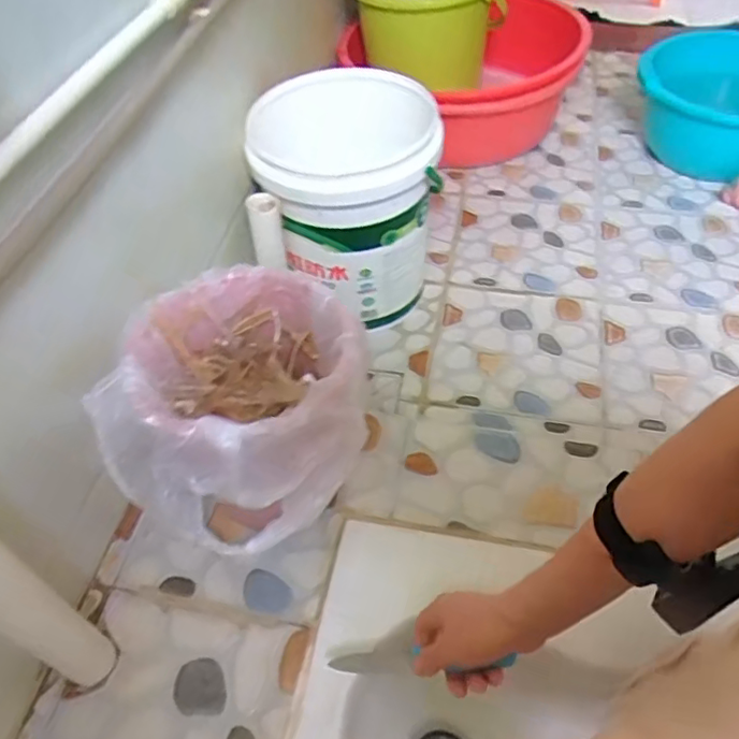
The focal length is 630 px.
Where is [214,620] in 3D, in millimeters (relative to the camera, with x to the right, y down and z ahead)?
(-173, 279, 701)

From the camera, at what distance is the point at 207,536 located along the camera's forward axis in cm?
64.3

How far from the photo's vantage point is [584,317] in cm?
118.9

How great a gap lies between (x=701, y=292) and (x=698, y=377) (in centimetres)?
22.8

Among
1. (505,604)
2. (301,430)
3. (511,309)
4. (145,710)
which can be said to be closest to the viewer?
(505,604)

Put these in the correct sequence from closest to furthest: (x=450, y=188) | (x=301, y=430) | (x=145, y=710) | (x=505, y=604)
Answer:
(x=505, y=604), (x=301, y=430), (x=145, y=710), (x=450, y=188)

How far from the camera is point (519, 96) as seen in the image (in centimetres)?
138.6

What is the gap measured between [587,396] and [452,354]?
0.804 feet

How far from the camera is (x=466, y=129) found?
56.60 inches

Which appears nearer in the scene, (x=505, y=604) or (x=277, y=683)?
(x=505, y=604)

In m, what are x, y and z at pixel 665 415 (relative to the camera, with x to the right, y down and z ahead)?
(0.489, 0.075, 1.039)

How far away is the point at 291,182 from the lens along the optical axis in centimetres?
93.9

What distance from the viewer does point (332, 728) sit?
636 mm

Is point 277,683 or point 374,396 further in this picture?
point 374,396

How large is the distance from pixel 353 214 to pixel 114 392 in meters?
0.506

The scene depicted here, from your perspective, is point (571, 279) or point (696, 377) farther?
point (571, 279)

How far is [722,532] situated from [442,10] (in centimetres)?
140.3

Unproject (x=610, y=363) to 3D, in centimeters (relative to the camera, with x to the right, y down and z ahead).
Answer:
(42.3, -1.0, 110.4)

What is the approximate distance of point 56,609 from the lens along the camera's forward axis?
1.897ft

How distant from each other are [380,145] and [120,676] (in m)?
0.884

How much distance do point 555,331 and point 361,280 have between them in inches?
14.87

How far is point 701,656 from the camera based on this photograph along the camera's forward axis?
216 millimetres

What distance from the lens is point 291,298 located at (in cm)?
69.8
